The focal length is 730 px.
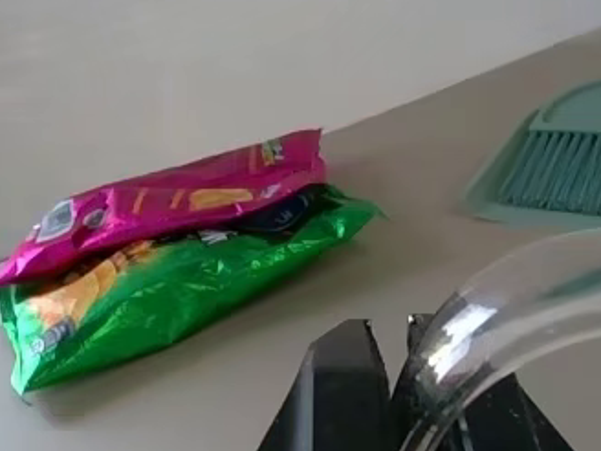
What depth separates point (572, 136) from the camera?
436mm

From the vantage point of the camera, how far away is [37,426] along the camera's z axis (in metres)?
0.310

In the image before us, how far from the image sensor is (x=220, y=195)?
1.389ft

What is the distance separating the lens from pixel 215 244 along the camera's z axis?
14.81 inches

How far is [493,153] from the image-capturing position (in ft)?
1.595

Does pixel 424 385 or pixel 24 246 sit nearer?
pixel 424 385

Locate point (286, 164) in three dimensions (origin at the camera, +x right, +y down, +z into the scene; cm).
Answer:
(-0.9, -3.8, 45.8)

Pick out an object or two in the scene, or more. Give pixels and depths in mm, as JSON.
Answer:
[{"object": "green snack bag", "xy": [173, 285], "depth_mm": 351}]

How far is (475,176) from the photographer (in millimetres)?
436

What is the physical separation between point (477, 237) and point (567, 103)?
5.11 inches

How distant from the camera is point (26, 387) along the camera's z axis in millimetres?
328

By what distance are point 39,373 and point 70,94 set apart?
1.093 feet

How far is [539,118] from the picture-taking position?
455mm

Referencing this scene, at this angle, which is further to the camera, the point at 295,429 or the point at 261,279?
the point at 261,279

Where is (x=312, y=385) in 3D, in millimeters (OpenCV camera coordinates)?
(1, 16, 72)

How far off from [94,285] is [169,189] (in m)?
0.084

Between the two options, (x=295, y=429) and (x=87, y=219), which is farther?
(x=87, y=219)

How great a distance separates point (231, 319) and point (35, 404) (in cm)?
9.9
